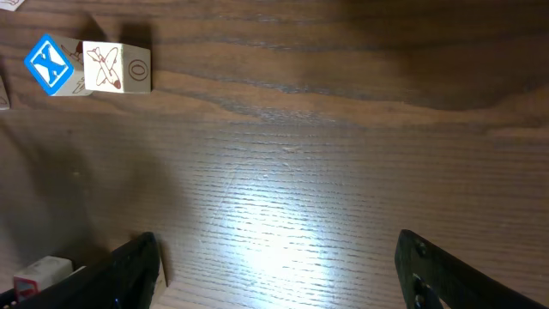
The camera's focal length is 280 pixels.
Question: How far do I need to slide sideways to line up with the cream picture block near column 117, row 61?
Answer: 3.8 inches to the left

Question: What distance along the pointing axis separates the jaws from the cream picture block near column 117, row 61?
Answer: around 4.2 inches

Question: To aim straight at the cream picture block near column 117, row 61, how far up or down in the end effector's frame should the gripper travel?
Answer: 2.0 inches up

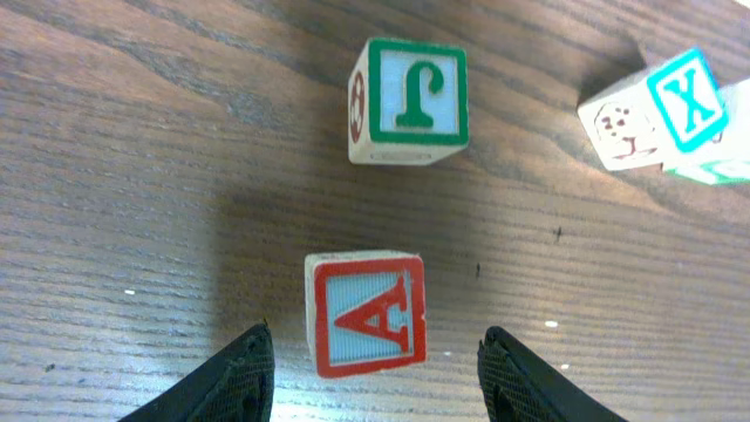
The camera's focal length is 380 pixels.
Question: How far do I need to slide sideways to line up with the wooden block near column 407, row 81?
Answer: 0.4 inches to the right

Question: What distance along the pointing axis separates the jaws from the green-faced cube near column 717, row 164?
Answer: around 2.8 inches

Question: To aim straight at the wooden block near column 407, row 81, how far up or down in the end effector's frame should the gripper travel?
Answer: 2.3 inches up

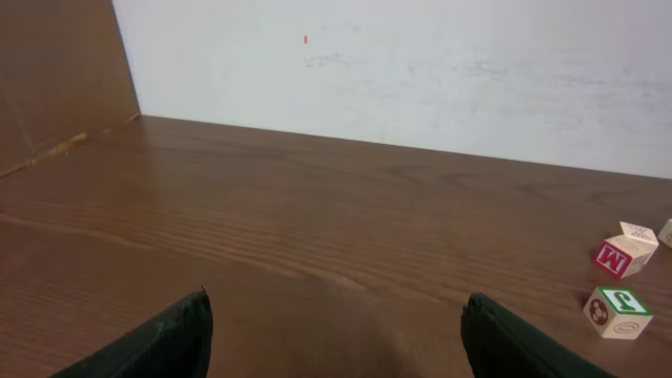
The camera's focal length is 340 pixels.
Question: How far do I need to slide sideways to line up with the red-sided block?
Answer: 11.3 inches to the right

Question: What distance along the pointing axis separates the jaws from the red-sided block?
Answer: around 8.4 inches

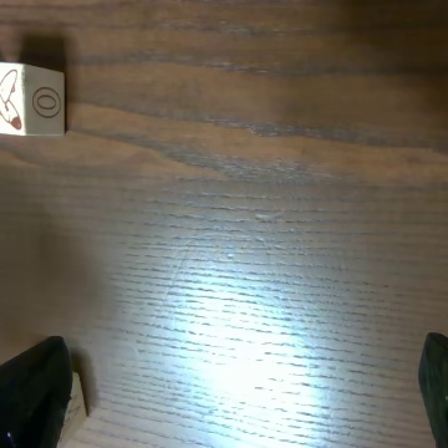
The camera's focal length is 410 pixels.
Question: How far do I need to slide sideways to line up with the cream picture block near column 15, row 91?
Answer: 3.8 inches to the left

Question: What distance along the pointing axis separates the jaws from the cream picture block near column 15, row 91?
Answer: around 4.2 inches

